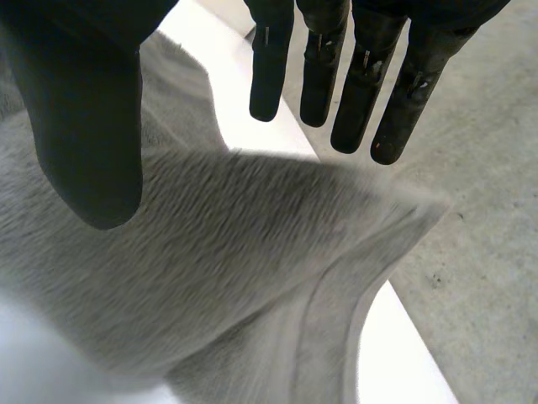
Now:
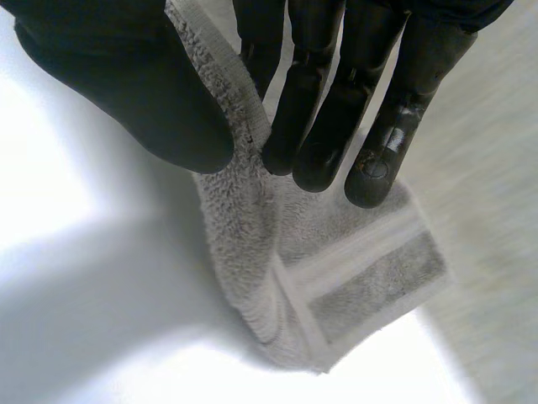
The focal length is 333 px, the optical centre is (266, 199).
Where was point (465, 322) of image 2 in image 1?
out of view
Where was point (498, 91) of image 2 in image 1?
out of view
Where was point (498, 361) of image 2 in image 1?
out of view
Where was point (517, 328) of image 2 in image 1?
out of view
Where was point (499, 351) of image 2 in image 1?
out of view
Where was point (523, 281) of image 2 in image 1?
out of view
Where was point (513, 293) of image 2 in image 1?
out of view
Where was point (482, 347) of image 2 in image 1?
out of view
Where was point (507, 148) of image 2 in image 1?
out of view
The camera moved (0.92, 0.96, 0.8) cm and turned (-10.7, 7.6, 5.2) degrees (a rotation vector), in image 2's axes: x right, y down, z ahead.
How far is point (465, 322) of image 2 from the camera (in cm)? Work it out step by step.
Match in image 1: out of view, so can't triangulate
Estimated depth ~ 56.5 cm
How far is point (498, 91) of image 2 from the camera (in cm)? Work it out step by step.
Match in image 1: out of view, so can't triangulate
Estimated depth ~ 51.6 cm
